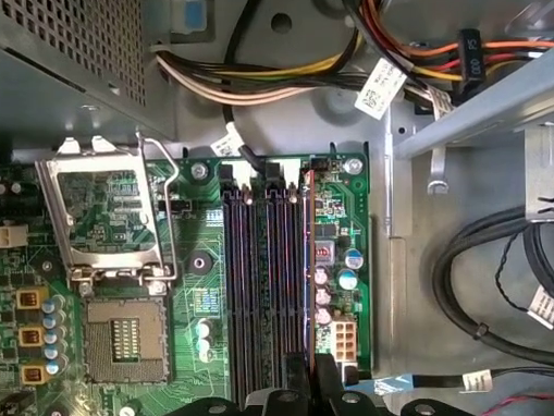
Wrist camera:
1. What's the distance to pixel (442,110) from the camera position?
167 mm.
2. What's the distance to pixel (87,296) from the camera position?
206 mm.
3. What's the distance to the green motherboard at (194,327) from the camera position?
205 mm.
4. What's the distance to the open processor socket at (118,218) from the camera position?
207 mm.
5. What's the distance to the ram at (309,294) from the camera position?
192 mm.
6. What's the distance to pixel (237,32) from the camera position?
211 mm.
